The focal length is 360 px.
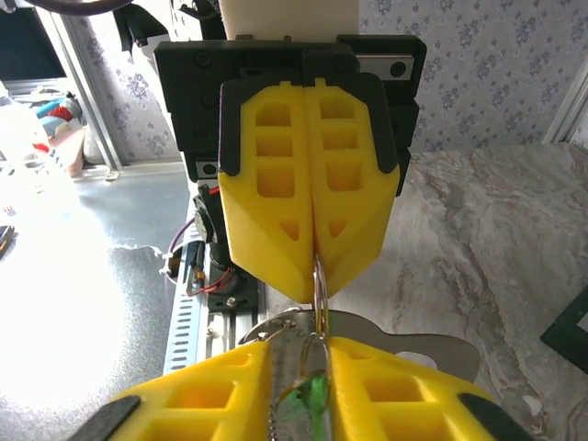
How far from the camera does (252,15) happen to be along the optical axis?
137 mm

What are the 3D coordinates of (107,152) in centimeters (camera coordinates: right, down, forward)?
(-38.5, -14.2, 73.4)

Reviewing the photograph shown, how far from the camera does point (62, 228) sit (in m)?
0.624

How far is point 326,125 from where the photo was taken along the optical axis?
10.6 centimetres

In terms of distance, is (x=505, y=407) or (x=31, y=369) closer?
(x=505, y=407)

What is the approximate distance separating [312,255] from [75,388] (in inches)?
18.33

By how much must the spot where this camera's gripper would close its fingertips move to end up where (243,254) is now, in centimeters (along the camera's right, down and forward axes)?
(-1.6, -2.6, 1.1)

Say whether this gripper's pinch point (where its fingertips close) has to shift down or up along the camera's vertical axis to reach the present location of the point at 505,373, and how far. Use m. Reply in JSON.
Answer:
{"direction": "down", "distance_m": 0.147}

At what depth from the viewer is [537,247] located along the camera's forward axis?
0.572 metres

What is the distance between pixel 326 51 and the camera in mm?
123

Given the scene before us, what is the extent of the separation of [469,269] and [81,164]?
77.2 centimetres

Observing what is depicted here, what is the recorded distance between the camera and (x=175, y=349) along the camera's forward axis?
45.7 cm

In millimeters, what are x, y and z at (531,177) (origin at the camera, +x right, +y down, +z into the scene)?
(473, -87, 712)

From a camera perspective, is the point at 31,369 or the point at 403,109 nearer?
the point at 403,109

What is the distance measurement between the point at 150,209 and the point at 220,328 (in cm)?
29.3

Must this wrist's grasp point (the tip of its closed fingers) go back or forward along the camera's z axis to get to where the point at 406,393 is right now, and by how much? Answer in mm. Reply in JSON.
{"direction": "back", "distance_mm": 21}

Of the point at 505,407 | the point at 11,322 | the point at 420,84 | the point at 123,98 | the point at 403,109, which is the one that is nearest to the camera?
the point at 403,109

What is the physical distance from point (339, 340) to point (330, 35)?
4.68 inches

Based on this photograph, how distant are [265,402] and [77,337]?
0.497 meters

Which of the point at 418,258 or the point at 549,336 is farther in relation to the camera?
the point at 418,258

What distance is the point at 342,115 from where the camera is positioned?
0.114m

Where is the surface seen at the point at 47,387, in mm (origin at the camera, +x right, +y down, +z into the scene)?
(-296, 198, 424)

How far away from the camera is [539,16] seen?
2.215 ft

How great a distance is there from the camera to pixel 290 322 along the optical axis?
0.111 m

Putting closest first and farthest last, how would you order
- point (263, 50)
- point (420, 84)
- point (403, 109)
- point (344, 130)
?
1. point (344, 130)
2. point (263, 50)
3. point (403, 109)
4. point (420, 84)

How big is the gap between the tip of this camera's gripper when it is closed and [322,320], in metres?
0.011

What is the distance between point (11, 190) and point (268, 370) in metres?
0.830
